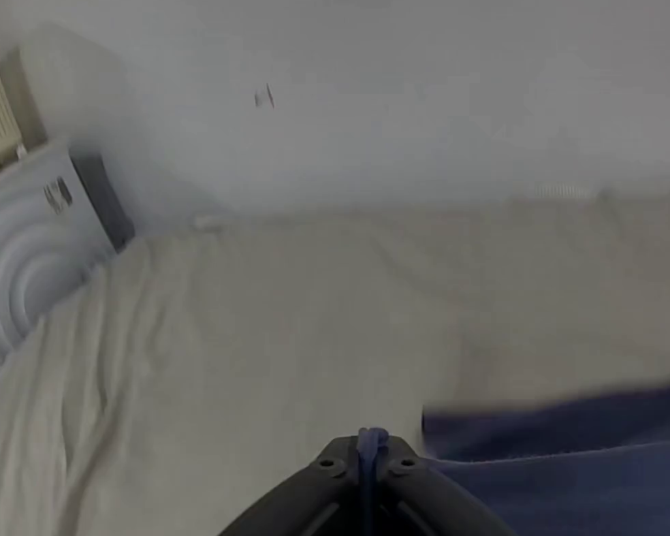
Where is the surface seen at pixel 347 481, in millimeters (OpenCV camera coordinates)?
(2, 51, 84)

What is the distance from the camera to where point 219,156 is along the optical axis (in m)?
0.929

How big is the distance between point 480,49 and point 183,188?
82.8cm

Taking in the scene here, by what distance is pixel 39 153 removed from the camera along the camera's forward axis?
81.4 cm

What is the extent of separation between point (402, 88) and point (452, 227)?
31.1cm

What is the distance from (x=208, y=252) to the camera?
0.750 m

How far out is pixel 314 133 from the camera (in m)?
0.815

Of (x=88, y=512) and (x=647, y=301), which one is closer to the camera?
(x=88, y=512)

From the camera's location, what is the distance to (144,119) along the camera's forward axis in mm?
932

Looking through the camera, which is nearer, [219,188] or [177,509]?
[177,509]

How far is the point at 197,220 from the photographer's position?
36.15 inches

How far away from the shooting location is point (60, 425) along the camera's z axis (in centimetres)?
42.2

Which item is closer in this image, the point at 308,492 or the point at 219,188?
the point at 308,492

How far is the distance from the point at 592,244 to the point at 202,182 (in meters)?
0.913

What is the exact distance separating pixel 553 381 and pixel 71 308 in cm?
85.8

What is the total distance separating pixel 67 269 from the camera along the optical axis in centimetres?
90.2

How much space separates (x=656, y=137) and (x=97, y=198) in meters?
1.466

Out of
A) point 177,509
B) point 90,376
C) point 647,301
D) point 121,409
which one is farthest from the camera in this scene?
point 90,376

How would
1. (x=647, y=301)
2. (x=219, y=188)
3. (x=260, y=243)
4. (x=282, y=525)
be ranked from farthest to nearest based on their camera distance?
(x=219, y=188)
(x=260, y=243)
(x=647, y=301)
(x=282, y=525)

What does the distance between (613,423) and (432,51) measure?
26.32 inches

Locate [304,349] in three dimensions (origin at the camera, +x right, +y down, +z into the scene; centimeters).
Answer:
(-3.7, 9.7, 45.3)

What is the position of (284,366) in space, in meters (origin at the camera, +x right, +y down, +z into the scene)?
(-0.059, 0.113, 0.437)

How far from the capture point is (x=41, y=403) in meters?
0.474
